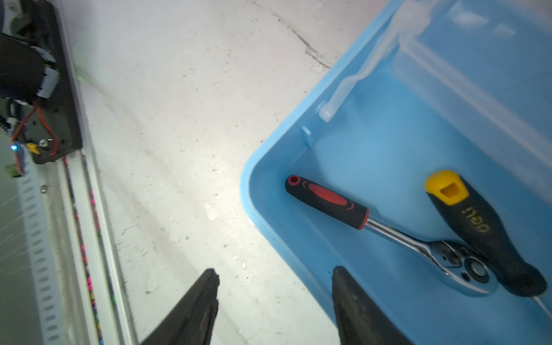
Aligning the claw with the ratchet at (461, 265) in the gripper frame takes 136mm right and 33mm down.
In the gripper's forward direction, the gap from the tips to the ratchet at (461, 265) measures 35mm.
